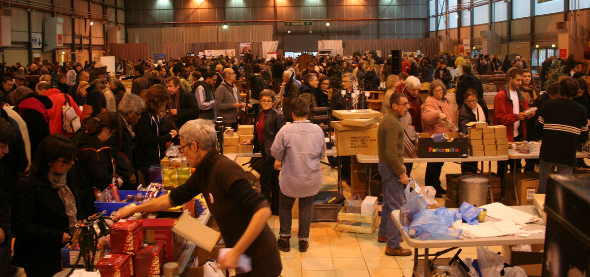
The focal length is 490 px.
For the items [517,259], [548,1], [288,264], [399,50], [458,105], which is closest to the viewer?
[517,259]

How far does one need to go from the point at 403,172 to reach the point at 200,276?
1.85 metres

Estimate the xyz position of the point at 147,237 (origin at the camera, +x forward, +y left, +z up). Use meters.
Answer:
(2.55, 0.77, -0.52)

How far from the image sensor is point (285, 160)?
4.19 m

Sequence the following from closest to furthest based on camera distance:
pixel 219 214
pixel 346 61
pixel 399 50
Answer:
pixel 219 214 < pixel 399 50 < pixel 346 61

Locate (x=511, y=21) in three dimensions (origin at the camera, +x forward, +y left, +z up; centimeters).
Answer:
(2072, -922, 497)

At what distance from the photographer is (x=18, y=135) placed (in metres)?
4.31

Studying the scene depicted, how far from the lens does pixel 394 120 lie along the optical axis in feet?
12.9

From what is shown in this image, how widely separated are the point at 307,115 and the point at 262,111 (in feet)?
3.08

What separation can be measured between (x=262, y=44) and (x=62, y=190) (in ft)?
86.2

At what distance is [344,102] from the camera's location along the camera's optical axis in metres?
6.49

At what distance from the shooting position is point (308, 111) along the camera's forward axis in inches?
164

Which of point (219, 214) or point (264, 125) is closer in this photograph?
point (219, 214)

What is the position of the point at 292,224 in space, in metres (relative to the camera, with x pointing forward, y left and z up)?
(5.17, 0.02, -0.91)

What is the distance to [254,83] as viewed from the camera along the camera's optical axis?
8.55 m

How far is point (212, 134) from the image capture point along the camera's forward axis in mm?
2250

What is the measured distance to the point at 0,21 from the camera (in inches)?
630

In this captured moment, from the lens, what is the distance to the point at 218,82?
369 inches

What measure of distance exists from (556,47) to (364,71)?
10.3 m

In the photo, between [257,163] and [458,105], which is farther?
[458,105]

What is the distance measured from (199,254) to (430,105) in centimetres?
319

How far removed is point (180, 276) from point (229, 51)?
2192 cm

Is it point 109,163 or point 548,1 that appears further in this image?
point 548,1
